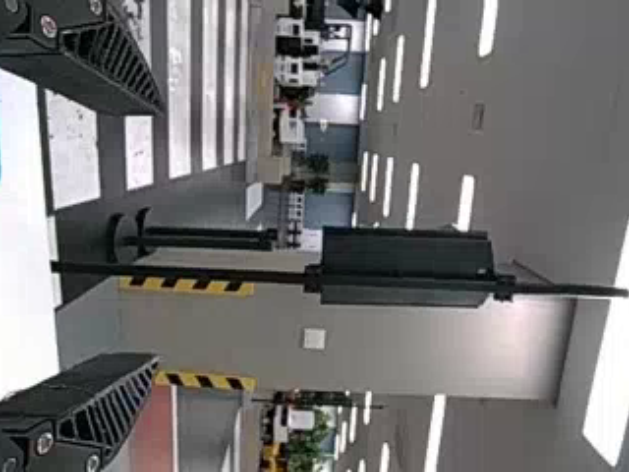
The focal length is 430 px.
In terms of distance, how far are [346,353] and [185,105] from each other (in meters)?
2.219

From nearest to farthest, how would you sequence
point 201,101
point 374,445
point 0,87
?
point 0,87, point 201,101, point 374,445

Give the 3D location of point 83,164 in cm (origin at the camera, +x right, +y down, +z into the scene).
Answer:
(-103.5, -32.2, 190.0)

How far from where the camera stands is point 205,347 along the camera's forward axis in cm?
245.6

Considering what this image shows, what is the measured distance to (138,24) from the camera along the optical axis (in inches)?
93.39

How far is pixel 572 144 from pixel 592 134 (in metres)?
0.182

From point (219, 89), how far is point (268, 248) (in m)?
2.536

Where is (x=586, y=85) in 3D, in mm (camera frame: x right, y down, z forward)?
(1552, -860, 2391)

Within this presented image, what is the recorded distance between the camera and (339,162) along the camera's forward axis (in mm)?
9912

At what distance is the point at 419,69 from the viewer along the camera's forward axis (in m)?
6.241

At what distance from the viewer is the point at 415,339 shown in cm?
244.1

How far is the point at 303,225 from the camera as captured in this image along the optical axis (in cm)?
1012.0

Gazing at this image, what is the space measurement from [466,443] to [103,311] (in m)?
3.344

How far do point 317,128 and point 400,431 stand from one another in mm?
6536

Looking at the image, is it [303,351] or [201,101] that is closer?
[303,351]

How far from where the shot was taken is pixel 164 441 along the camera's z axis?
2.996m

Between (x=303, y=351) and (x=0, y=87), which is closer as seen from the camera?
(x=0, y=87)

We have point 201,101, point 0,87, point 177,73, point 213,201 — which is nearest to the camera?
point 0,87

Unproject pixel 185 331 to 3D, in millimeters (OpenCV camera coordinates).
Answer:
(-737, 546, 2438)

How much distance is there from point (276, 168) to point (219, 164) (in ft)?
6.554

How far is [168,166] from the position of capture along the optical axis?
9.731 feet

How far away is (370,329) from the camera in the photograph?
2430mm

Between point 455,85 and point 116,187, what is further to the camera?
point 455,85
